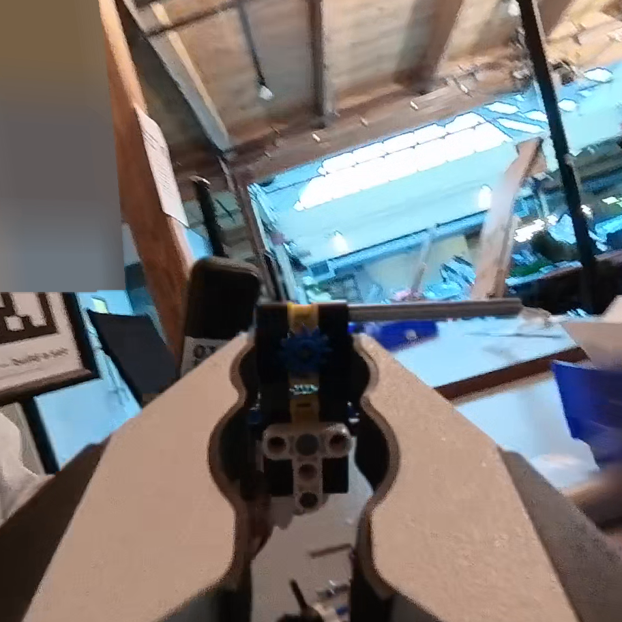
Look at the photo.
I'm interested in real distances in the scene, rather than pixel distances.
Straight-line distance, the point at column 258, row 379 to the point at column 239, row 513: 63 millimeters.
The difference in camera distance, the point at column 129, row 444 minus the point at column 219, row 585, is 25 millimeters.
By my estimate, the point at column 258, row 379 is 139 millimeters from the camera.
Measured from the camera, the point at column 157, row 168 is 2239 millimeters away.
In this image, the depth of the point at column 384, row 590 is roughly 66 millimeters.
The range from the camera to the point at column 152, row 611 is 62 millimeters.
